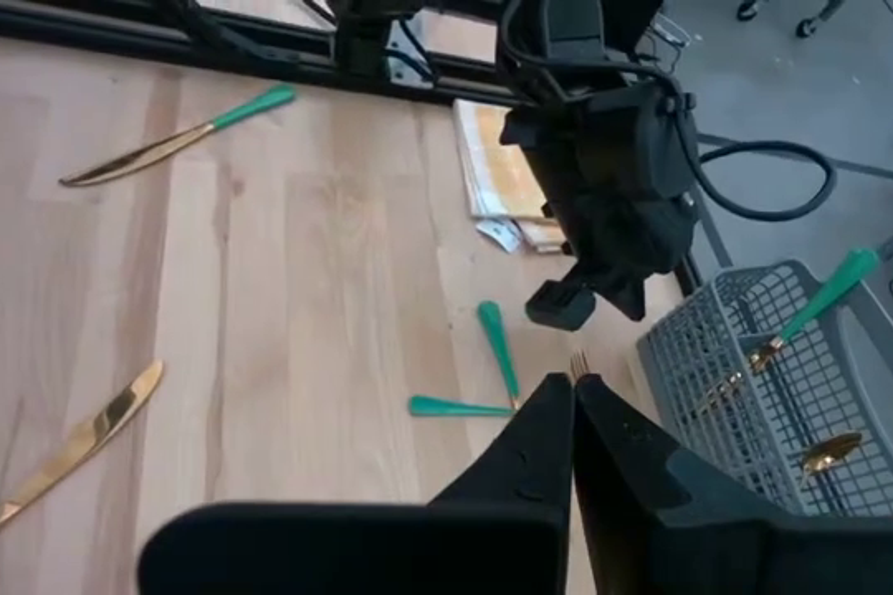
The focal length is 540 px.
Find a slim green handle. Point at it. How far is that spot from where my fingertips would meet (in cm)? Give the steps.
Where the fingertips would meet: at (572, 392), depth: about 10.9 cm
Slim green handle: at (854, 270), depth: about 43.8 cm
Ahead = object depth - fingertip depth = 43.8 - 10.9 = 32.9 cm
Right of the fingertips: about 26.5 cm
Down from the fingertips: about -4.4 cm
Straight-line distance = sqrt(ahead^2 + right^2 + down^2) = sqrt(32.9^2 + 26.5^2 + (-4.4)^2) = 42.5 cm
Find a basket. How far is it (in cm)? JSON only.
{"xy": [799, 404], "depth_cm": 50.6}
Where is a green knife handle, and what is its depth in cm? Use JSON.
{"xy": [490, 314], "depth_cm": 52.9}
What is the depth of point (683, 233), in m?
0.41
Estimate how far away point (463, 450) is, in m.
0.45
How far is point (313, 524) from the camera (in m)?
0.03
